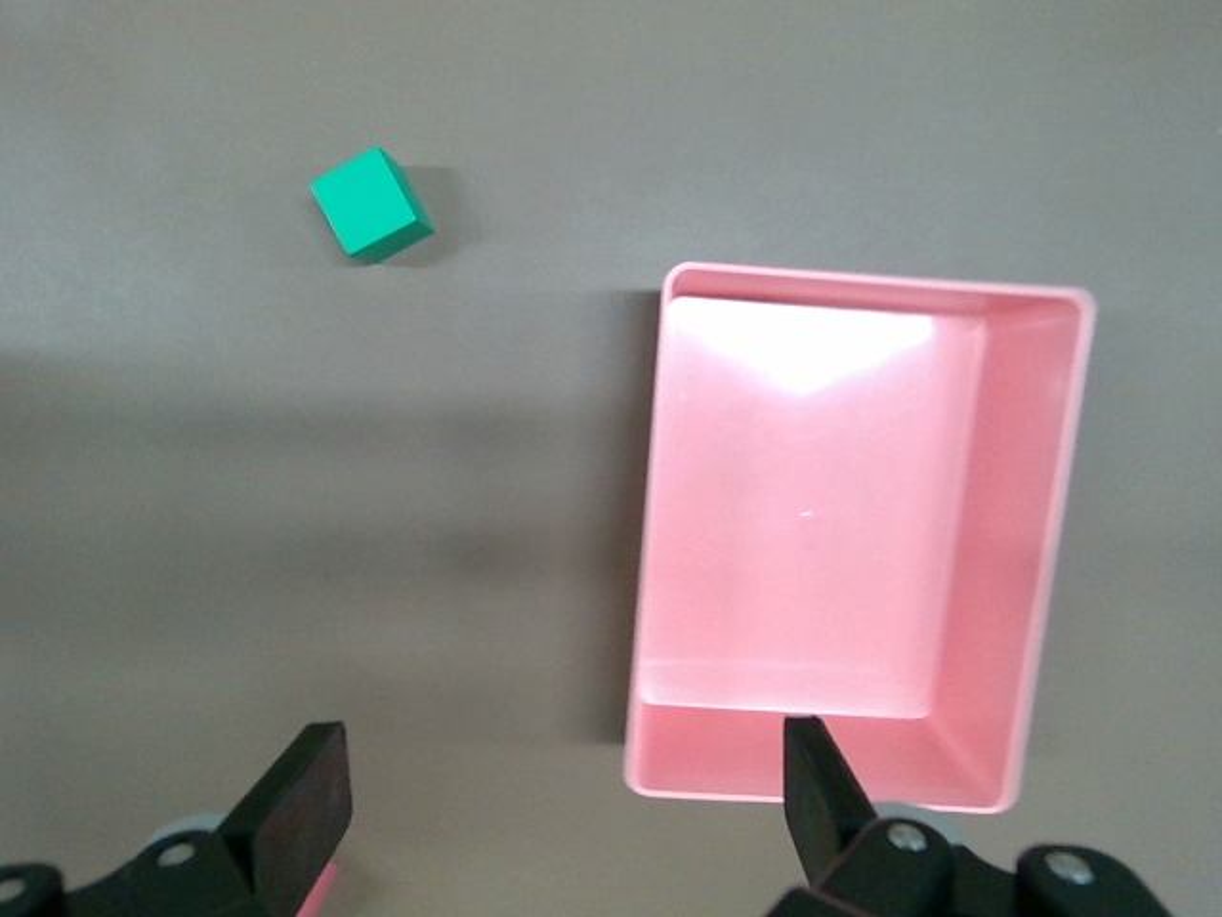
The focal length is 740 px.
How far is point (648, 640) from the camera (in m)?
0.55
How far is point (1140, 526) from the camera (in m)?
0.53
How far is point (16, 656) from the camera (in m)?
0.54
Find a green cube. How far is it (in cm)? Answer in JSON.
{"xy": [371, 207], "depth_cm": 44.8}
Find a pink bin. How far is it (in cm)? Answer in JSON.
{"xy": [860, 283], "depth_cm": 41.0}
